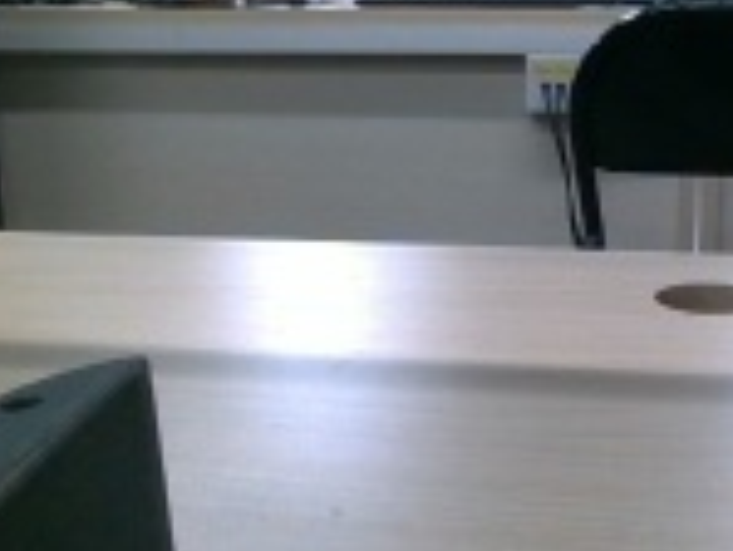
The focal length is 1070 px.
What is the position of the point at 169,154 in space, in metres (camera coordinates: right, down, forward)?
(-0.297, -0.187, 1.788)

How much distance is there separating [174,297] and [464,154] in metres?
1.15

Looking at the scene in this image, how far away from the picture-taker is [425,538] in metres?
0.29

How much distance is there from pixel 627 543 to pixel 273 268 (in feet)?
1.09

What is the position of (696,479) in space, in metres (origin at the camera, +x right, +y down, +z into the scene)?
(0.101, 0.063, 0.317)

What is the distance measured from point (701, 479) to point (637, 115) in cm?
69.4

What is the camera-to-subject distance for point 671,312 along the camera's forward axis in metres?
0.48

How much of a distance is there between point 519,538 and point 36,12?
5.319ft

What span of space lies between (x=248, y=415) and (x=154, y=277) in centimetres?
20.6

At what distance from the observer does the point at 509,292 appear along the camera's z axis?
0.53m

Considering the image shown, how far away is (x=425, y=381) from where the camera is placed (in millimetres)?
412

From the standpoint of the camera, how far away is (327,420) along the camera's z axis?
1.254 feet

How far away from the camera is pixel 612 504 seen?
30.5cm

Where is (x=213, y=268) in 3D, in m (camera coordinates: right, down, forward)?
(-0.077, -0.003, 0.591)

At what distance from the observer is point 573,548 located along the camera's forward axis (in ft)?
0.93

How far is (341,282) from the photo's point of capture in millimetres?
552

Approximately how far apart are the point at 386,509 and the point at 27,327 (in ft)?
0.82

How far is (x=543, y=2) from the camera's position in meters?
1.70
